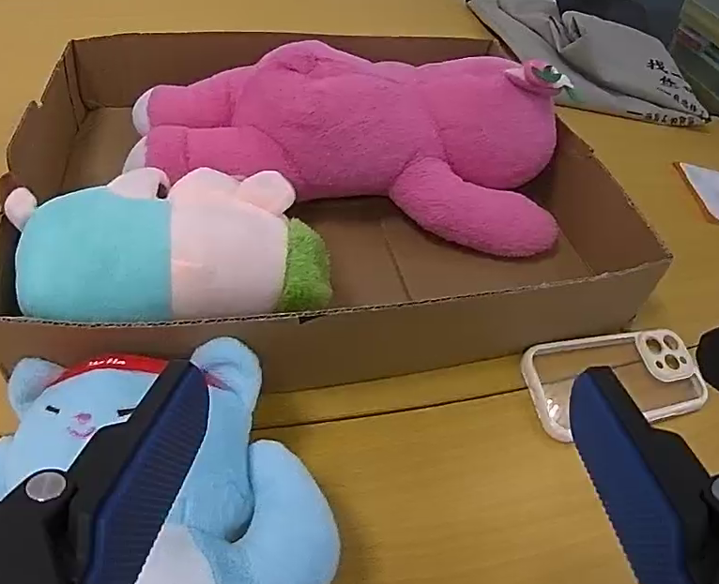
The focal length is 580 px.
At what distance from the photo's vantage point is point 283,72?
38.3cm

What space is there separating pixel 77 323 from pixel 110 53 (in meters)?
0.305

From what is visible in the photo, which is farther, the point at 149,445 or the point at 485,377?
the point at 485,377

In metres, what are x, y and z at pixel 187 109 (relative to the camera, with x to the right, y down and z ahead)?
(-0.134, -0.137, 0.411)

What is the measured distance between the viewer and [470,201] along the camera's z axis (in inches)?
16.44

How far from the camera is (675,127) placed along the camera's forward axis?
26.66 inches

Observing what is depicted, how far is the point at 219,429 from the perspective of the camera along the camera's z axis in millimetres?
243

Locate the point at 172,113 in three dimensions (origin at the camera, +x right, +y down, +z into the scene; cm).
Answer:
(-14.5, -13.2, 40.7)

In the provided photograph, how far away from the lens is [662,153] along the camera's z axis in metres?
0.619

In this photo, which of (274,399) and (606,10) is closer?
(274,399)

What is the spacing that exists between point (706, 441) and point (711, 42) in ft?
2.369

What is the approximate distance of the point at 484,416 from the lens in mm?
344

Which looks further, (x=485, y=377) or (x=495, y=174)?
(x=495, y=174)

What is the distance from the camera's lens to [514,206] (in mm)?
427

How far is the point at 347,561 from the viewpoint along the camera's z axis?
273mm

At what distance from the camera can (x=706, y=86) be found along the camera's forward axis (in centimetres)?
77.6

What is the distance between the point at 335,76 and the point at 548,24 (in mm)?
483

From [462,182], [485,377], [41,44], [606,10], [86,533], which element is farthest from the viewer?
[606,10]

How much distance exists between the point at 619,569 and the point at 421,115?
13.35 inches

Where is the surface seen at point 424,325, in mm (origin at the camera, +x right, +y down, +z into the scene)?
(35, 19, 314)

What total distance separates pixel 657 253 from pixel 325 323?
25.1cm

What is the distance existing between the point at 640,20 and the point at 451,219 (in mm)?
677

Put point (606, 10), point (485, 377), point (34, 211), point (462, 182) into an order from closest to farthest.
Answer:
point (34, 211) → point (485, 377) → point (462, 182) → point (606, 10)
